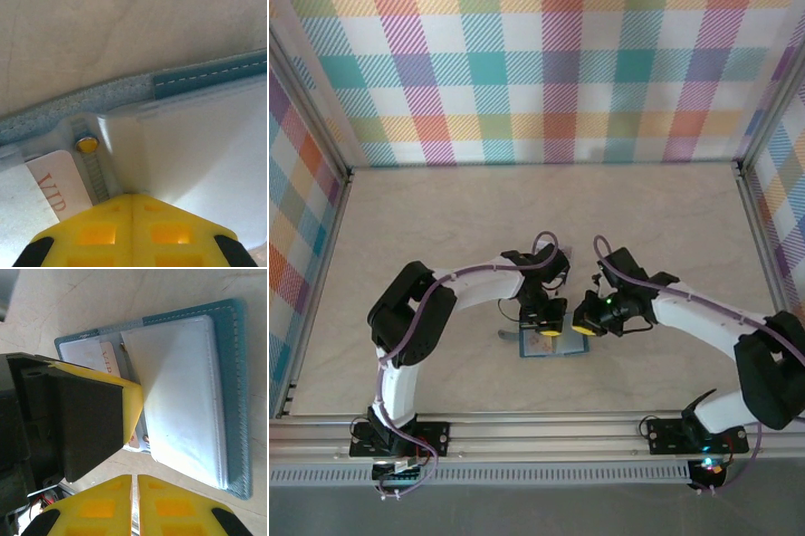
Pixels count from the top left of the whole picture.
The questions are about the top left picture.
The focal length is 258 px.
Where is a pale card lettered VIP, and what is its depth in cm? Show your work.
Location: (55, 189)
Edges: (43, 192), (79, 174)
Apparent span = sqrt((79 - 43)**2 + (192 - 174)**2) = 40 px
Real span ~ 1.1 cm
Distance = focal length * real span / apparent span = 258 * 1.1 / 40 = 7.1 cm
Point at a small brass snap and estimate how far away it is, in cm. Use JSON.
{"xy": [86, 144], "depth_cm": 7.0}
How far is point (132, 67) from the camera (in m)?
0.071
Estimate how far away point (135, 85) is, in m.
0.071
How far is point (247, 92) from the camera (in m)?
0.075
